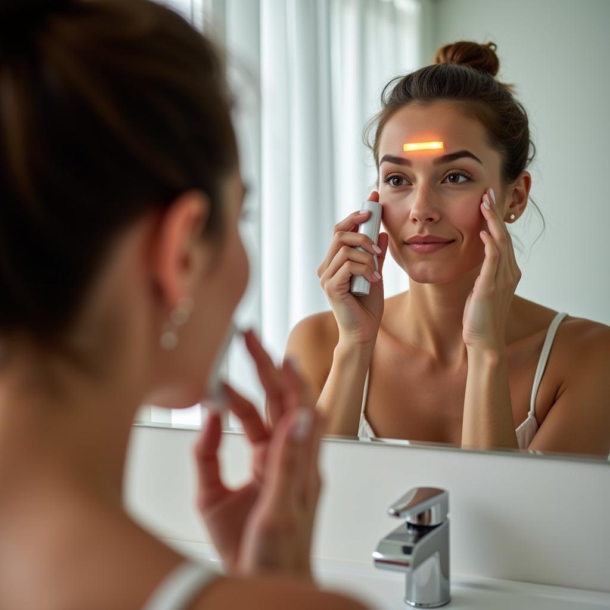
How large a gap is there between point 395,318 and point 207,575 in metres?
0.60

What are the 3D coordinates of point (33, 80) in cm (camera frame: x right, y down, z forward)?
(-13, -11, 38)

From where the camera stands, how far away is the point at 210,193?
45 centimetres

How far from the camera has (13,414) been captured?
41 centimetres

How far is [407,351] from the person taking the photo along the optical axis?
946 millimetres

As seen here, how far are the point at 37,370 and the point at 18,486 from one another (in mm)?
62

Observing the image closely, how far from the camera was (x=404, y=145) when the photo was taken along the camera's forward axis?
0.92 meters

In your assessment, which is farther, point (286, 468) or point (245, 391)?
point (245, 391)

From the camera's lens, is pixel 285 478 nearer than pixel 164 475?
Yes

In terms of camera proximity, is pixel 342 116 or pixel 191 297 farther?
pixel 342 116

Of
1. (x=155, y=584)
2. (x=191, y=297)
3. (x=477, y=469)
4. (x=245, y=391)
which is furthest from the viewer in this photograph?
(x=245, y=391)

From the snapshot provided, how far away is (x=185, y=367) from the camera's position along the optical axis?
474 millimetres

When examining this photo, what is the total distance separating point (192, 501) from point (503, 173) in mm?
578

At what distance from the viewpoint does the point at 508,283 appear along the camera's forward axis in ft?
2.90

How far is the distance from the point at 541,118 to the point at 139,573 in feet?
2.36

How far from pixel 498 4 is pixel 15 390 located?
0.77 metres

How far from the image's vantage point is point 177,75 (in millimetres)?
417

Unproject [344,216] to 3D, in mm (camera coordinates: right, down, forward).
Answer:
(50, -114, 980)

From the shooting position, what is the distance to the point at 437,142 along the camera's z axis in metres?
0.89

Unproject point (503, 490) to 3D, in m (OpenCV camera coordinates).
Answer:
(0.22, 0.21, 0.86)

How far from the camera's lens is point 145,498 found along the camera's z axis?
1.04 m

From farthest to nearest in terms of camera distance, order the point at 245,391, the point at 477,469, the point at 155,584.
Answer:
the point at 245,391, the point at 477,469, the point at 155,584

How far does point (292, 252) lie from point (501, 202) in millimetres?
284
